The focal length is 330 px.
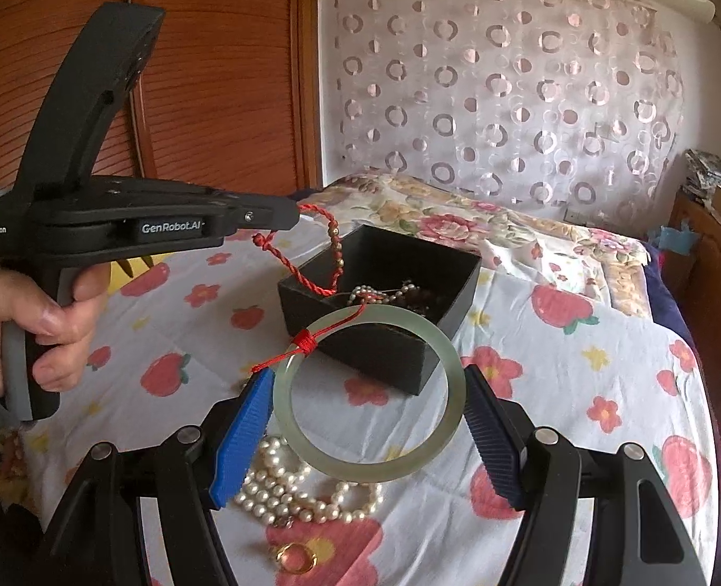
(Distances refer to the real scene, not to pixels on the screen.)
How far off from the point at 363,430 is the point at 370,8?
231.5 centimetres

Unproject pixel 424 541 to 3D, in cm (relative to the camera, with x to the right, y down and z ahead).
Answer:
(3.4, 13.8, 13.9)

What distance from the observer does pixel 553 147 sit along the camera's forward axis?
152.1 cm

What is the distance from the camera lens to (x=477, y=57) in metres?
1.434

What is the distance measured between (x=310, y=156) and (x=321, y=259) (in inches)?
49.03

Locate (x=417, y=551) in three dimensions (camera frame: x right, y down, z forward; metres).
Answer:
(0.030, 0.142, 0.134)

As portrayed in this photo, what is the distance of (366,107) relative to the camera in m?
1.925

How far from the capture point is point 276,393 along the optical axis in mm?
112

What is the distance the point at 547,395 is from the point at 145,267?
2.369 ft

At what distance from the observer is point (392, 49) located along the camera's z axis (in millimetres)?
1618

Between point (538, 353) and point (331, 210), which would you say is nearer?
point (538, 353)

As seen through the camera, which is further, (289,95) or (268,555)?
(289,95)

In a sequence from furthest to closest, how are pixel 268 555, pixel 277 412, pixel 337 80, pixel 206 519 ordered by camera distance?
1. pixel 337 80
2. pixel 268 555
3. pixel 277 412
4. pixel 206 519

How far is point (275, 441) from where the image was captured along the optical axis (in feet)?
0.624

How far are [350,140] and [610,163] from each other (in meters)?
1.733

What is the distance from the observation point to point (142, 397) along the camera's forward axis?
0.713 feet

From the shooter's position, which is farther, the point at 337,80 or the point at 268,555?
the point at 337,80

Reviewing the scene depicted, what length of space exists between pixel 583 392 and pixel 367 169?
2.190 metres

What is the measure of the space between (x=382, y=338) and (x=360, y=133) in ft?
7.089

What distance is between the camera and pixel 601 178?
1444mm

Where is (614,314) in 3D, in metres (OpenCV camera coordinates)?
(0.283, 0.026, 0.281)

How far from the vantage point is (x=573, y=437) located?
18.0cm

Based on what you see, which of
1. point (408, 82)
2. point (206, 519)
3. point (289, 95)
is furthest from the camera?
point (408, 82)
